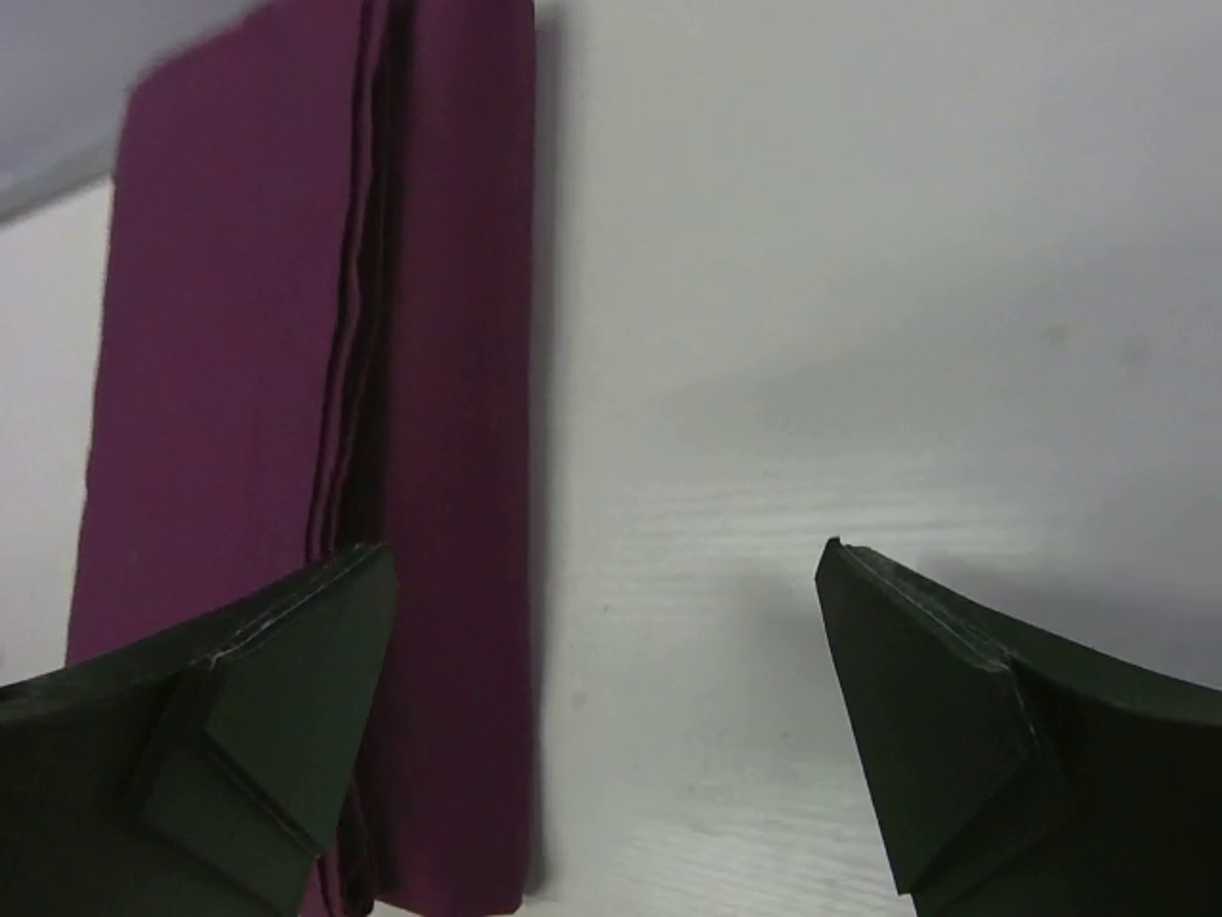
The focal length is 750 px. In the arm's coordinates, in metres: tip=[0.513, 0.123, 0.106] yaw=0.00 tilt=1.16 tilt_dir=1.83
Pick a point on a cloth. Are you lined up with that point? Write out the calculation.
Cloth: pixel (312, 367)
Where the gripper would land if lowered vertically: (749, 576)
Offset right in the image ≈ -0.123 m
Offset up in the image ≈ 0.068 m
Image right, in the arm's axes = (cos(yaw), sin(yaw)) = (cos(0.00), sin(0.00)) = (1.000, 0.000)
Image up, in the arm's axes = (-sin(yaw), cos(yaw)) = (0.000, 1.000)
Move = offset right × image right + offset up × image up = -0.123 × (1.000, 0.000) + 0.068 × (0.000, 1.000) = (-0.123, 0.068) m
New position = tip + move = (0.513, 0.123) + (-0.123, 0.068) = (0.390, 0.191) m
Length of the move = √((-0.123)² + 0.068²) = 0.141 m
Lined up (within 0.02 m)? 0.141 ≥ 0.02, so no
